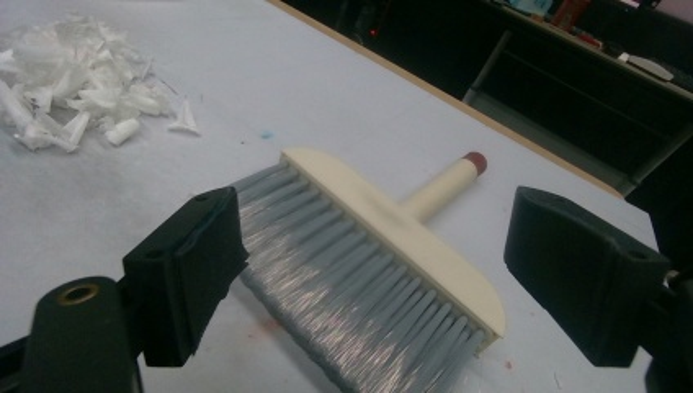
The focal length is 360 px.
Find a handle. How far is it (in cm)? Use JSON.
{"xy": [433, 195], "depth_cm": 26.4}
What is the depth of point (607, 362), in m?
0.071
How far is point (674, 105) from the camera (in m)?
0.942
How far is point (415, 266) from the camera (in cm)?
18.6
